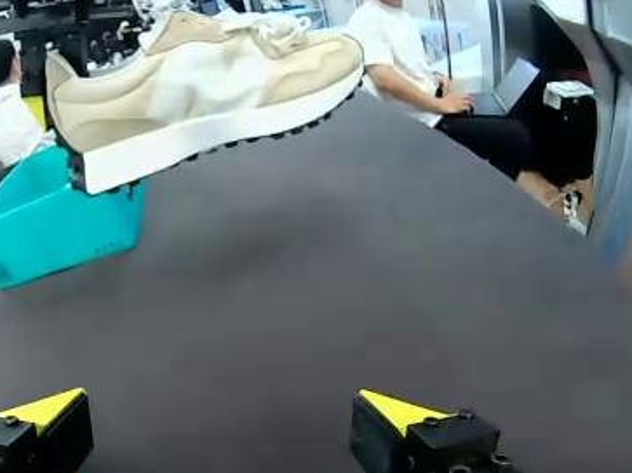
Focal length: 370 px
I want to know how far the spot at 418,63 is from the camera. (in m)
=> 1.273 meters
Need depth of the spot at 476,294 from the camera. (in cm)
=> 40.0 centimeters
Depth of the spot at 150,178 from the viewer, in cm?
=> 75.2 centimeters
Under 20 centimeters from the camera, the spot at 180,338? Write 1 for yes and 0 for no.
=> 0
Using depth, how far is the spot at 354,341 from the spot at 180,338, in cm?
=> 19.6 centimeters
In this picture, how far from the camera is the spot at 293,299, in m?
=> 0.424 meters
